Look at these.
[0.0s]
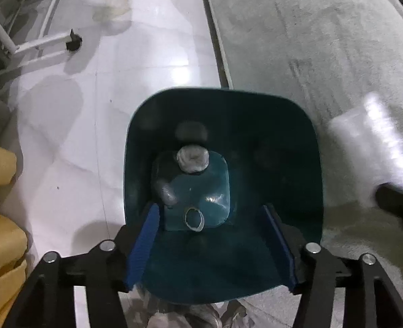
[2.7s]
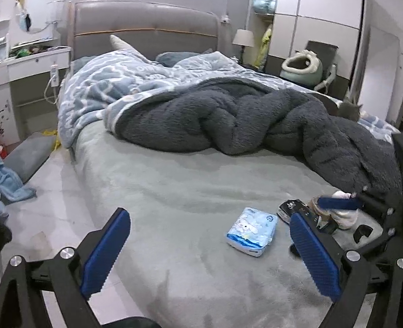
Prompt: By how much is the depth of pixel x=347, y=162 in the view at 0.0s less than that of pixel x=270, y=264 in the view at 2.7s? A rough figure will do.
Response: 63 millimeters

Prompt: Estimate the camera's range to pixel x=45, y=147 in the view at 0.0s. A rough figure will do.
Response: 401 millimeters

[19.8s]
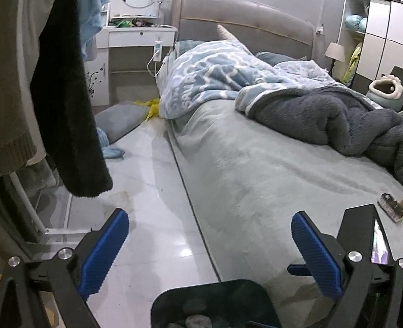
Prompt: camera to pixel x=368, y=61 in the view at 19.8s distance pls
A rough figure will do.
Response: 1635 millimeters

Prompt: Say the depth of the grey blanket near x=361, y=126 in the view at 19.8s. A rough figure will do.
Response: 440 millimeters

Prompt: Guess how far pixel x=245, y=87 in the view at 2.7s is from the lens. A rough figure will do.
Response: 608 millimeters

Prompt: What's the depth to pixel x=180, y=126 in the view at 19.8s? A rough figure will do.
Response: 942 millimeters

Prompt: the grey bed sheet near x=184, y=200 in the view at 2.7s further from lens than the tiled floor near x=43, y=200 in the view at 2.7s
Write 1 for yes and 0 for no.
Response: 0

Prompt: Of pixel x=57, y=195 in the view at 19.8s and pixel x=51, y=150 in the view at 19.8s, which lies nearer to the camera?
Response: Pixel x=51, y=150 in the view at 19.8s

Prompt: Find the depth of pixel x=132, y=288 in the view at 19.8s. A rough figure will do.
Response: 543 millimeters

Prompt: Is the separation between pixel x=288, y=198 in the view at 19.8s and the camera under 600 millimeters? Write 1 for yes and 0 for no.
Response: 1

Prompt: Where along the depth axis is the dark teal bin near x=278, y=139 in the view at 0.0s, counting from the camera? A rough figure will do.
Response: 295 millimeters

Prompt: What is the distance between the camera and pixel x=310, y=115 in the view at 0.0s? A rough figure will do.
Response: 225 millimeters

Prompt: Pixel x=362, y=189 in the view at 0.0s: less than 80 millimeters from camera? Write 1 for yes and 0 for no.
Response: 0

